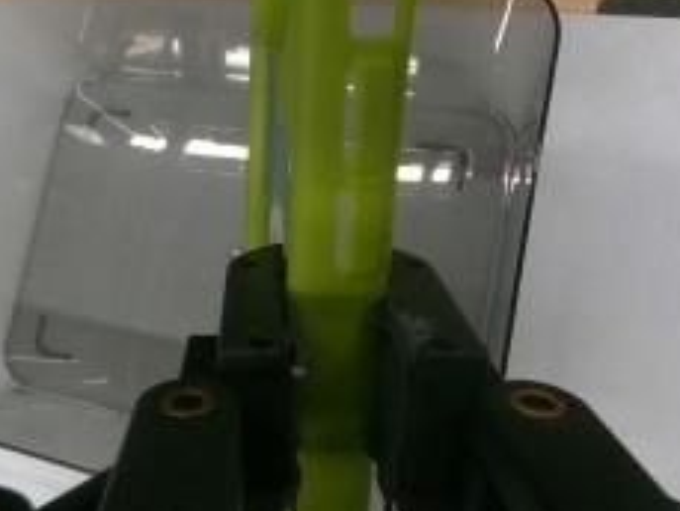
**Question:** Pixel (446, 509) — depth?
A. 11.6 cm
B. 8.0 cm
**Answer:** B

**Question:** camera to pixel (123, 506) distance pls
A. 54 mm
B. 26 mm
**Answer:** A

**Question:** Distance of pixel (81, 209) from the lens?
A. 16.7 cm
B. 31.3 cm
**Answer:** B

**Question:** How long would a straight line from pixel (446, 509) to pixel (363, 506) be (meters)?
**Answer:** 0.018 m

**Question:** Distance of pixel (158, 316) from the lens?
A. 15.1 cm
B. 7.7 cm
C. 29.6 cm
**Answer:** C

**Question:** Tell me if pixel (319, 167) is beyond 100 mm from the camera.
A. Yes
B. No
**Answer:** B

